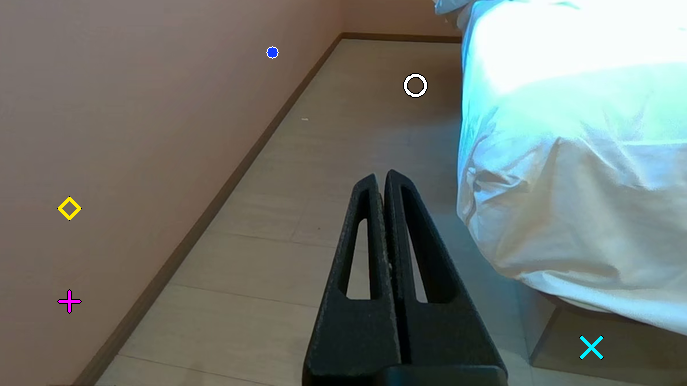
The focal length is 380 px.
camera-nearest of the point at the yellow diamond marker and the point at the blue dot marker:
The point at the yellow diamond marker.
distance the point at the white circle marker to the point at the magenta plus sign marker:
68.8 inches.
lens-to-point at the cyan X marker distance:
26.6 inches.
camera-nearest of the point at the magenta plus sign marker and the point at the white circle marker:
The point at the magenta plus sign marker.
